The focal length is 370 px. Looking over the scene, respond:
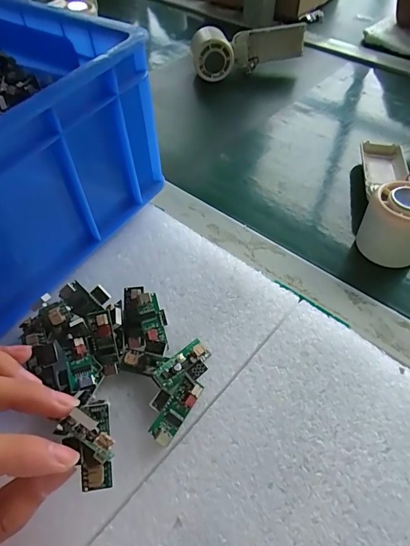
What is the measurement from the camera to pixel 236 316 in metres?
0.258

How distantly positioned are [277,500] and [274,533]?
0.56 inches

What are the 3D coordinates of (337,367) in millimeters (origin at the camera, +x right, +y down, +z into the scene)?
(83, 59, 233)

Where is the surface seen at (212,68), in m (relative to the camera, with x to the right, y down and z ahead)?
(0.011, -0.286, 0.524)

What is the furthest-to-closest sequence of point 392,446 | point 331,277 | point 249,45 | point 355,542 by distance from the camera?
point 249,45 → point 331,277 → point 392,446 → point 355,542

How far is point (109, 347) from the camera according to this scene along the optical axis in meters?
0.233

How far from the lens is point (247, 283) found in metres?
0.273

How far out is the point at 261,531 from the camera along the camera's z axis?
0.184m

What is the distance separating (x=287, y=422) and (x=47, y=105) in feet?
0.713

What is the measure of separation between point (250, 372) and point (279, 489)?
64 millimetres

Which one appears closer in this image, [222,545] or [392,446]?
[222,545]

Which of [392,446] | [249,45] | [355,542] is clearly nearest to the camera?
[355,542]

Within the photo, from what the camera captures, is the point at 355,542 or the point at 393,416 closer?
the point at 355,542

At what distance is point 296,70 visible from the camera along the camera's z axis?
22.59 inches

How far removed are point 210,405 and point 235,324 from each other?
57 mm

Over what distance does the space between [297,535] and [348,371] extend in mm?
94

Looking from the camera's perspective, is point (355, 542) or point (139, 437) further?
point (139, 437)

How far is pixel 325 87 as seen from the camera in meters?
0.536

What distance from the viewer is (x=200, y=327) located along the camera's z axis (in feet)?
0.833

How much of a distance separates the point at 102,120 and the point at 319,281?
20.9 cm

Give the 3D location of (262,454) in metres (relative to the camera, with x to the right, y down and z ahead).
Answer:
(0.032, 0.099, 0.204)

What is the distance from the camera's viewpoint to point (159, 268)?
0.286 metres

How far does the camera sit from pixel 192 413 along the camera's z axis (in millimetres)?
218
